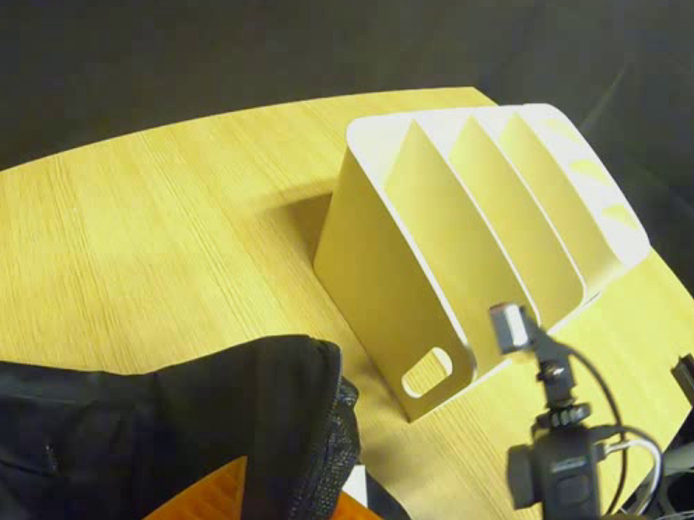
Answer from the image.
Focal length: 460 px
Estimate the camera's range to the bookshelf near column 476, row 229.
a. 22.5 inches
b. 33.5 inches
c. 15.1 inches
c. 15.1 inches
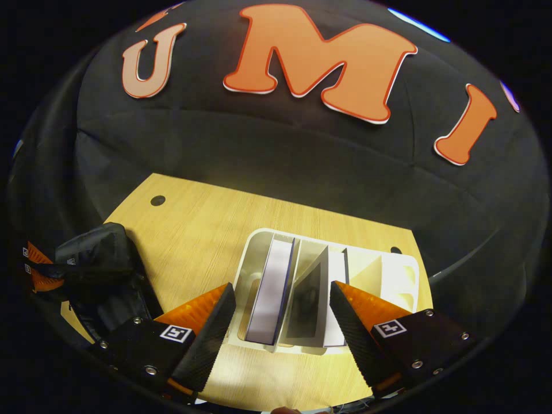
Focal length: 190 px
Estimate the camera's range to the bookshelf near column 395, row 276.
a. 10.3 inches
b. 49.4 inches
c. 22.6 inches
a. 10.3 inches
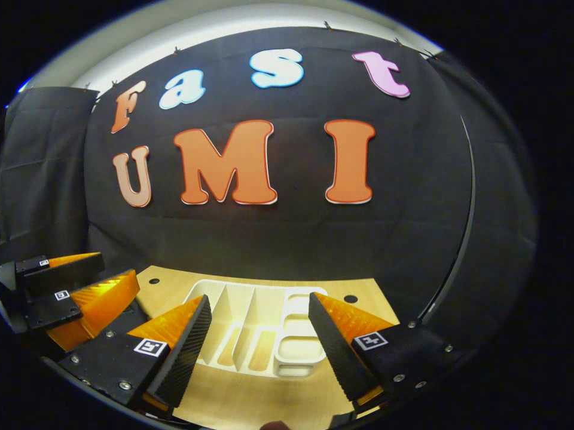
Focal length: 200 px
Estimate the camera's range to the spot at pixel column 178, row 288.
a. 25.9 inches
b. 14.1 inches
a. 25.9 inches
